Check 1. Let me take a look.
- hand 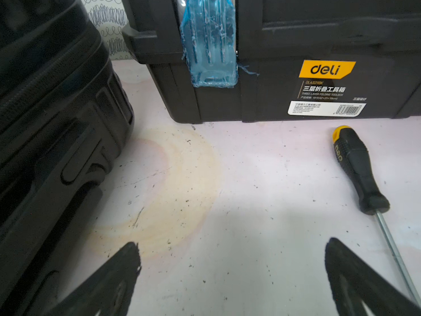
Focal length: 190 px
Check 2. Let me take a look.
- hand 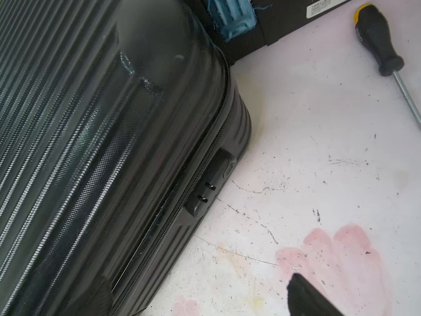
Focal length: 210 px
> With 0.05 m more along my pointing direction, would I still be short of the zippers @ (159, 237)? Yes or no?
Yes
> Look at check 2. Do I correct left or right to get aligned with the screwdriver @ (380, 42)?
right
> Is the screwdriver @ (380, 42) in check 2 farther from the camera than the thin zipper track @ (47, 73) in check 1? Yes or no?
Yes
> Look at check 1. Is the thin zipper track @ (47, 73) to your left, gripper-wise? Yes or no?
Yes
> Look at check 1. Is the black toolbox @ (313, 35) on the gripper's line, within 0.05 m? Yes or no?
No
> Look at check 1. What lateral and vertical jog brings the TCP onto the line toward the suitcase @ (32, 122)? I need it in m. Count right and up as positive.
(-0.119, +0.047)
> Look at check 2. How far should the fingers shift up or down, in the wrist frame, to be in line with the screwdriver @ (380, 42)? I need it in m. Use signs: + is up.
+0.100
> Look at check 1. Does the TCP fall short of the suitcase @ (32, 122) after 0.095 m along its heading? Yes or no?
No
